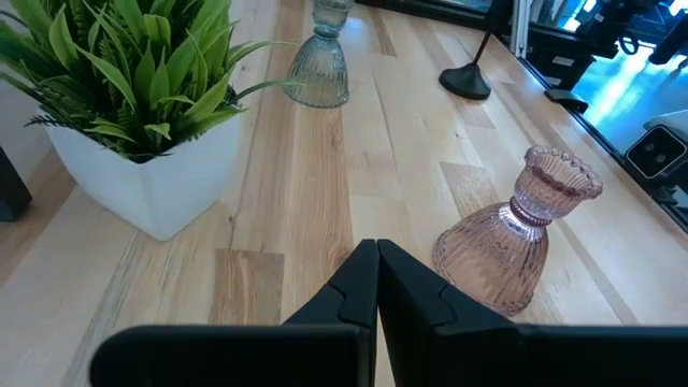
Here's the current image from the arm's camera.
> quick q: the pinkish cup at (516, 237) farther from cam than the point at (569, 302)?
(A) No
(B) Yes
A
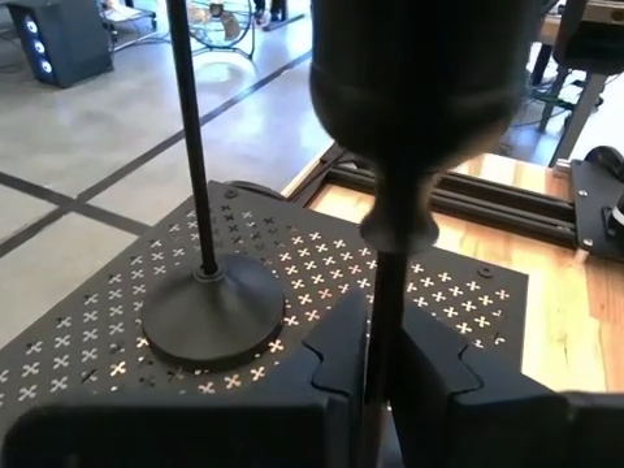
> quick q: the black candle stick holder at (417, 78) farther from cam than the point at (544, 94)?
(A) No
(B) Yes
A
